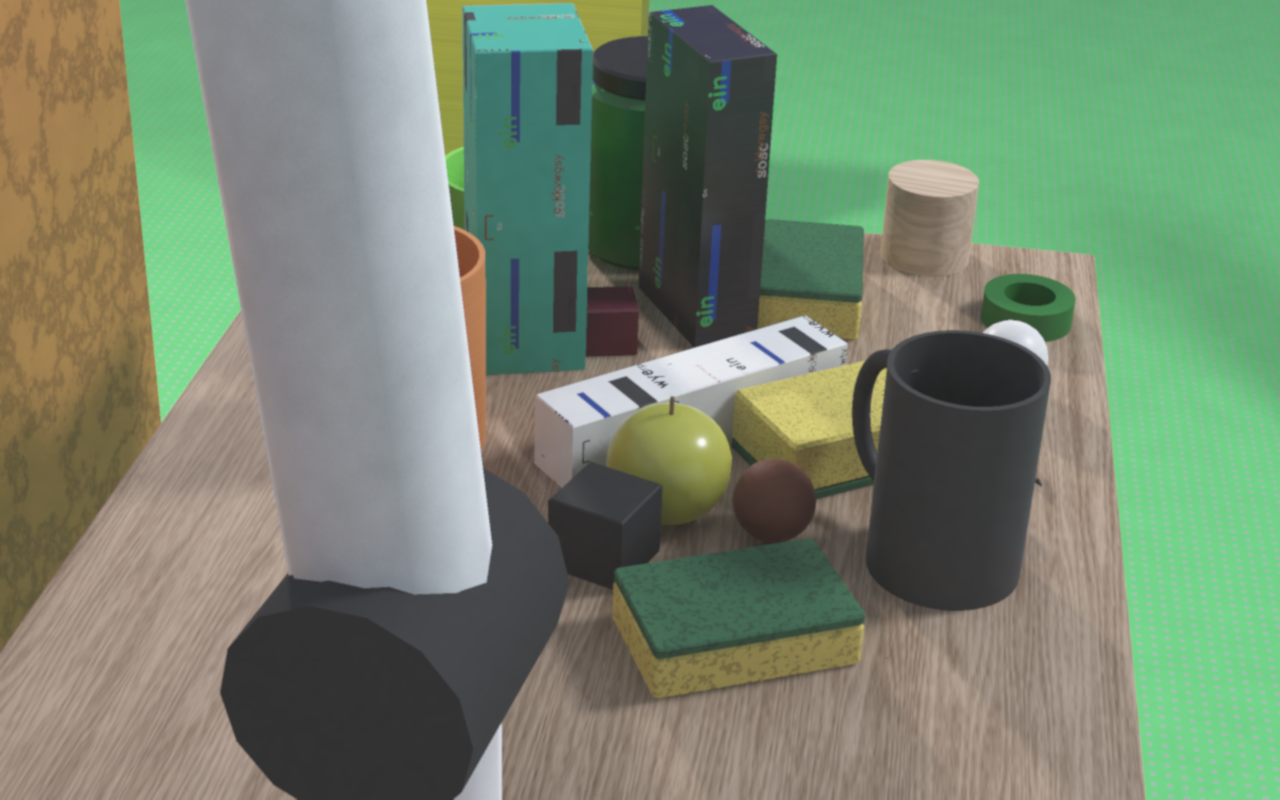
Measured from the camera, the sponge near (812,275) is 48.4 inches away.
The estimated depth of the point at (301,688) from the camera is 26.1 inches.
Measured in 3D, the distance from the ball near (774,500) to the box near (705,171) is 9.1 inches.
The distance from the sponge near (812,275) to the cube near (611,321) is 5.2 inches.
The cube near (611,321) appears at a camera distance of 46.7 inches.
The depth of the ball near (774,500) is 39.7 inches.
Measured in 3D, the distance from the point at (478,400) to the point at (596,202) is 9.6 inches.
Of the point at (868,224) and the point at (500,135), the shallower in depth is the point at (500,135).
